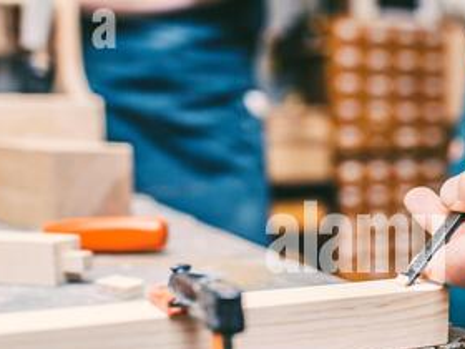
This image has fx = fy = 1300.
what is distance of the blurred orange object near (115, 233) to the camera
In centimeters, please. Leave out the unit. 109.4
Can you tell if the wooden offcut near (58, 180) is closer to the camera than the point at (404, 303)? No.
what is distance of the point at (166, 34) to the camera
In centimeters, please. Leave out the unit. 173.4
In this picture, how far from the camera is the point at (82, 348)? In centimeters, please. Leave out the unit. 80.8
